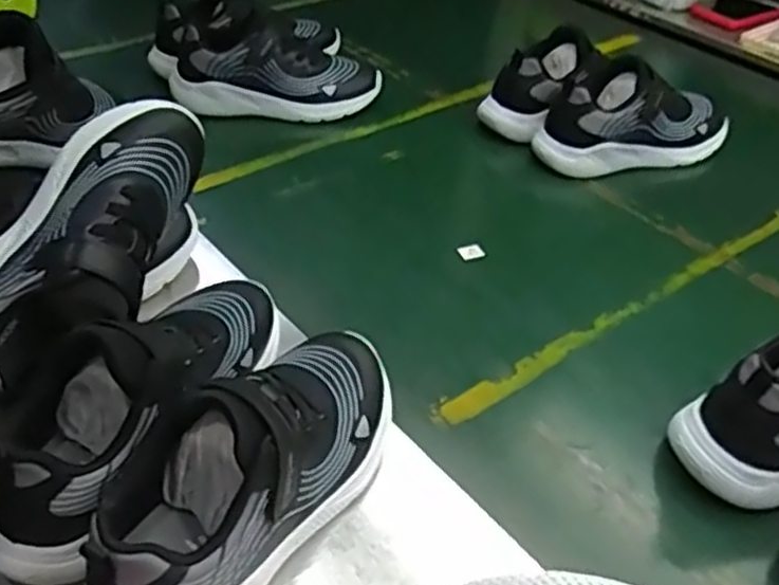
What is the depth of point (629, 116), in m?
0.73
